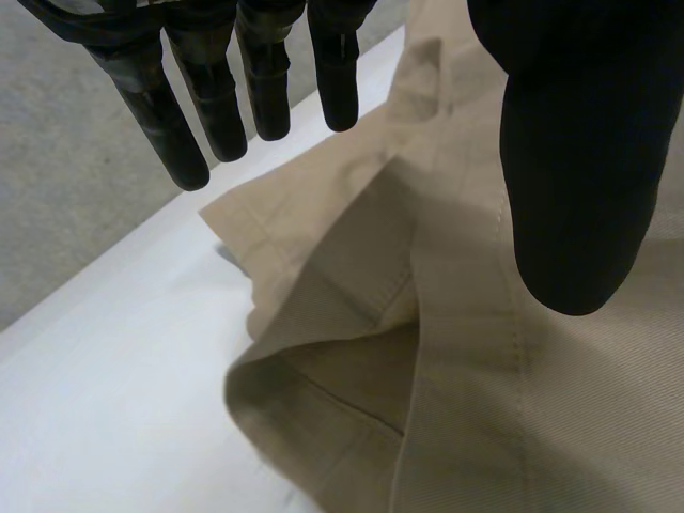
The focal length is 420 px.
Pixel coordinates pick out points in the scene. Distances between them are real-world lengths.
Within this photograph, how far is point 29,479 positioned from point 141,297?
0.549ft

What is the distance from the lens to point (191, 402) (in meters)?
0.228

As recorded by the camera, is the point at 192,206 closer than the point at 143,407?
No

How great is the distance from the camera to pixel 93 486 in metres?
0.215

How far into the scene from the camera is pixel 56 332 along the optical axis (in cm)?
44.6

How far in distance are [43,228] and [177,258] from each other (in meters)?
0.308

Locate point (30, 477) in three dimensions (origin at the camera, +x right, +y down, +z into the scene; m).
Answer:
(-0.190, 0.132, 0.253)

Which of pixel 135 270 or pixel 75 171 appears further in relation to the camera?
pixel 75 171

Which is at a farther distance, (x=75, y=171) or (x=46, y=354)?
(x=75, y=171)

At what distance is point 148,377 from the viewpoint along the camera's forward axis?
0.892 ft

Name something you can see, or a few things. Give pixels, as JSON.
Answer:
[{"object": "folded hem", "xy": [321, 353]}]

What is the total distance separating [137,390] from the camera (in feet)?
0.873

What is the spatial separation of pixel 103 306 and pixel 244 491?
337 mm

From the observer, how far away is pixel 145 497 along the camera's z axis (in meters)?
0.190

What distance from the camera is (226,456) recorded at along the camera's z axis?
18.5 cm

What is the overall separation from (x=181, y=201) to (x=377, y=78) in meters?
0.334

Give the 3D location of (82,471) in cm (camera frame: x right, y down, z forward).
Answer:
(-14.4, 11.7, 23.0)

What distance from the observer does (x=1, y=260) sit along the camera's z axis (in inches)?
22.33
